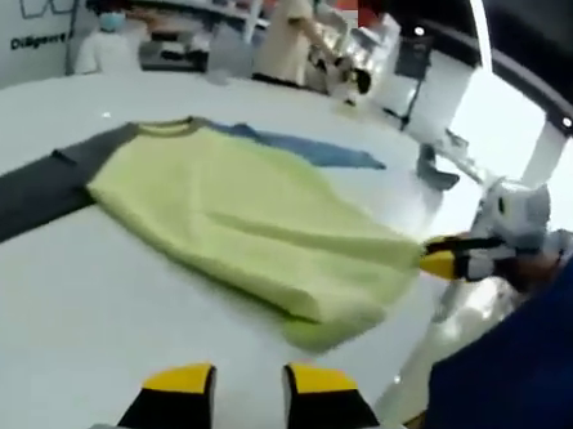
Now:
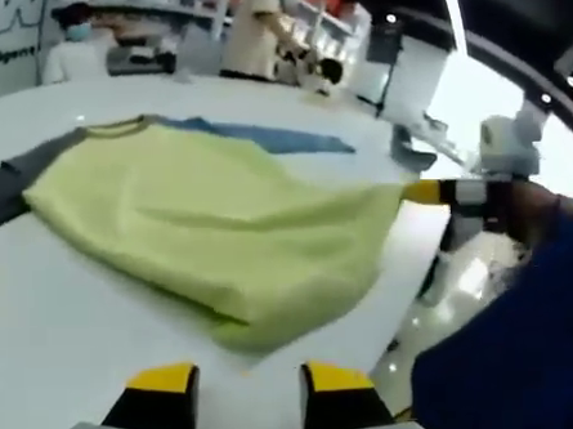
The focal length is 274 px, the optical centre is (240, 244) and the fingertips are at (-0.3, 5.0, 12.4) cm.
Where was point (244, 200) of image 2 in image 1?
[296, 211]
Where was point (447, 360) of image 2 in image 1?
[457, 371]
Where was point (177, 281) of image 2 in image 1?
[257, 285]
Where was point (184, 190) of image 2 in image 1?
[245, 198]
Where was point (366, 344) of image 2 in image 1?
[395, 352]
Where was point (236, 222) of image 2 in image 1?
[295, 232]
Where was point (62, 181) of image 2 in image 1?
[125, 177]
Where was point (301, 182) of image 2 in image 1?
[344, 197]
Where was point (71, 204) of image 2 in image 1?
[140, 201]
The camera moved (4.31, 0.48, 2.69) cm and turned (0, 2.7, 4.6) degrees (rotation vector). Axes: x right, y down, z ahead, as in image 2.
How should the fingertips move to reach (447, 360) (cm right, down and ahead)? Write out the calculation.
In image 1: (457, 371)
Lens distortion: too large to triangulate
Estimated depth ≈ 15.2 cm
Right of the camera ≈ 15.9 cm
Down from the camera ≈ 8.9 cm
From the fingertips = (right, down, depth) - fingertips = (15.9, 8.9, 15.2) - (-0.3, 5.0, 12.4) = (16.2, 3.9, 2.8) cm
Between the fingers? no
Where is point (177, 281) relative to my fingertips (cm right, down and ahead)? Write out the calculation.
In image 1: (257, 285)
Lens distortion: small
Corrected for the turn = (257, 285) rotated by (0, -2.7, -4.6) degrees = (247, 284)
Disparity in x = 247 - 177 = 70 px
Pixels from centre = 247 - 240 = 7 px
Depth = (focal length * move right - pixels from centre * move ahead) / disparity = (274 * 4.31 - 7 * 2.69) / 70 = (1180.94 - 18.83) / 70 = 1162.11 / 70 = 16.6 cm
Right of the camera ≈ -4.0 cm
Down from the camera ≈ 2.3 cm
From the fingertips = (right, down, depth) - fingertips = (-4.0, 2.3, 16.6) - (-0.3, 5.0, 12.4) = (-3.7, -2.7, 4.2) cm
Between the fingers? no
